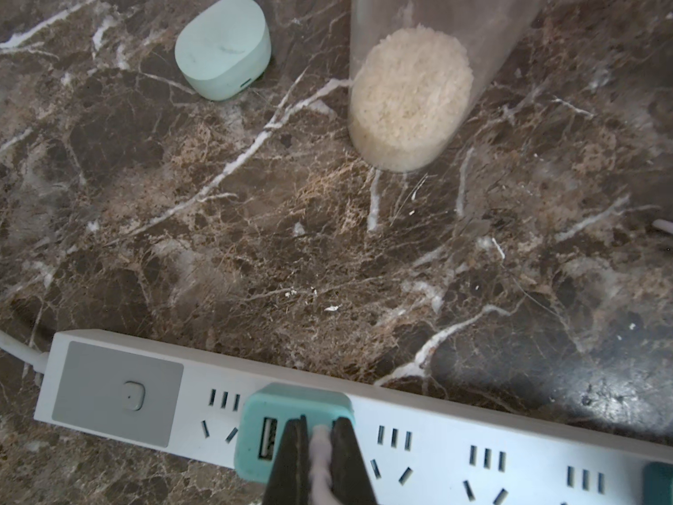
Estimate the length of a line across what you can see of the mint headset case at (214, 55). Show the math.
True span ≈ 5.7 cm
Edges: (184, 76), (266, 21)
Apparent span = √((266 - 184)² + (76 - 21)²) = 99 px
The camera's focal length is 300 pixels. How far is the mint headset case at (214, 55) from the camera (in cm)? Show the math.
Depth = focal length × true span / apparent span = 300 × 5.7 / 99 = 17.3 cm
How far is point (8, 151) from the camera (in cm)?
21.0
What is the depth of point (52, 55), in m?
0.215
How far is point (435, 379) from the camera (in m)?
0.170
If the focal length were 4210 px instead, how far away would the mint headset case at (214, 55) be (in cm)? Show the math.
Depth = focal length × true span / apparent span = 4210 × 5.7 / 99 = 242.4 cm
